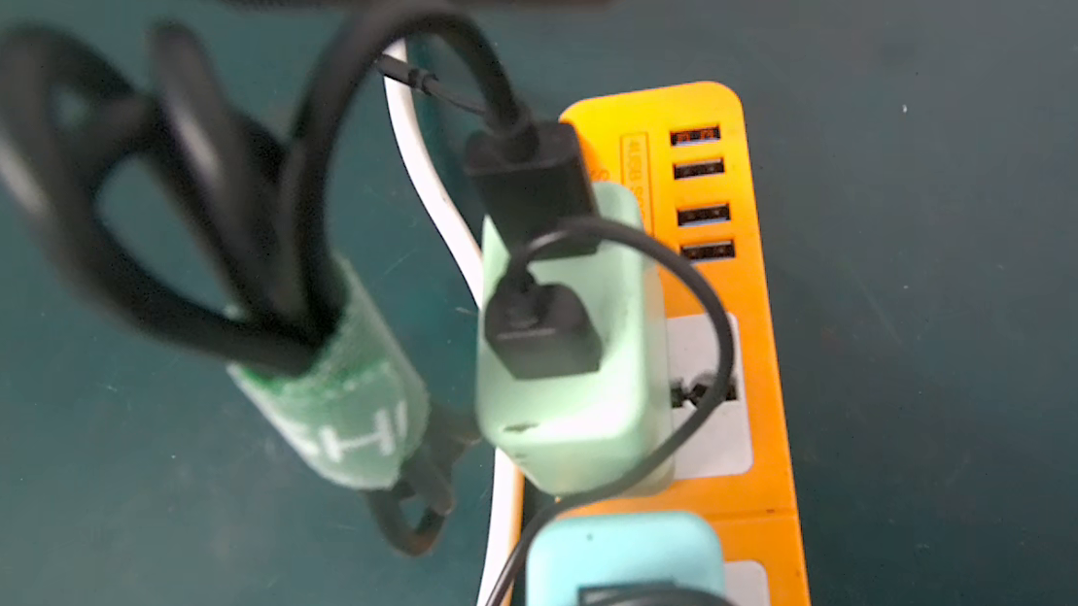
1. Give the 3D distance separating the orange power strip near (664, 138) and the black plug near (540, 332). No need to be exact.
8 cm
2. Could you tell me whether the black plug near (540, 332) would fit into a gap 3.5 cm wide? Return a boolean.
true
